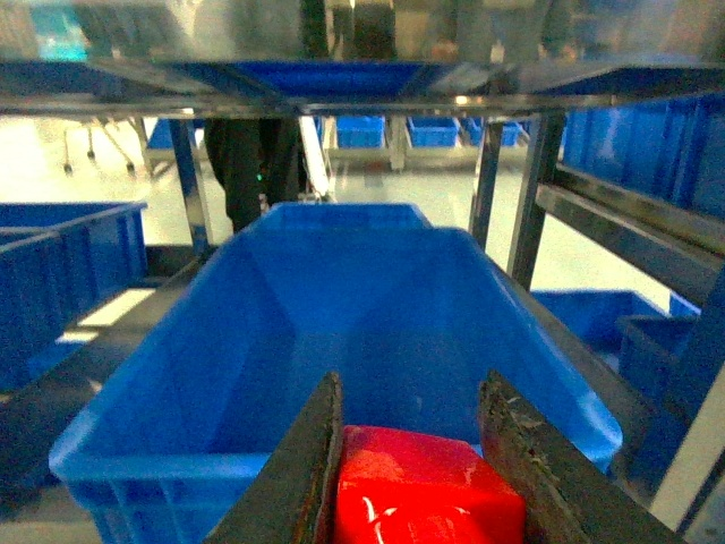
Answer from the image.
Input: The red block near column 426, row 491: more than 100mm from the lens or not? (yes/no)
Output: No
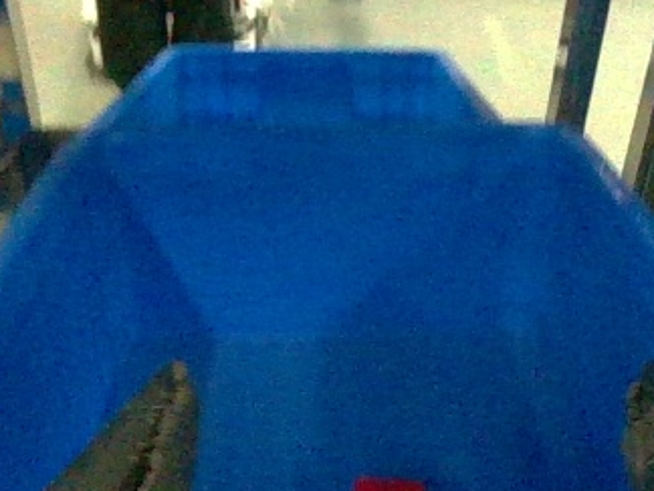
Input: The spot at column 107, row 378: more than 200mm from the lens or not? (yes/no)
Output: Yes
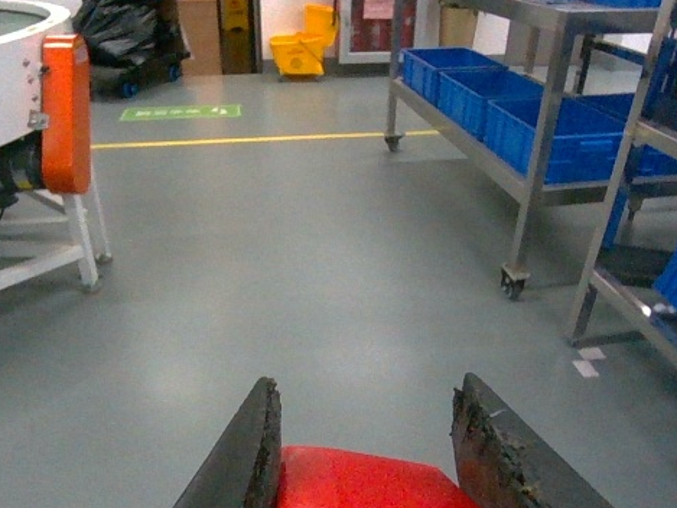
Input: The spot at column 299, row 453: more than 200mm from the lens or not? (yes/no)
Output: No
